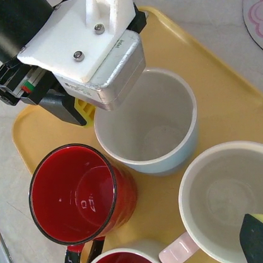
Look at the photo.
How far does the hand need to go straight ahead to be even with the cup @ (146, 124)? Report lengths in meters.
0.185 m

How much left-right adjustment before the fingers are lined up with the cup @ (146, 124)? Report lengths in meters.
right: 0.032 m

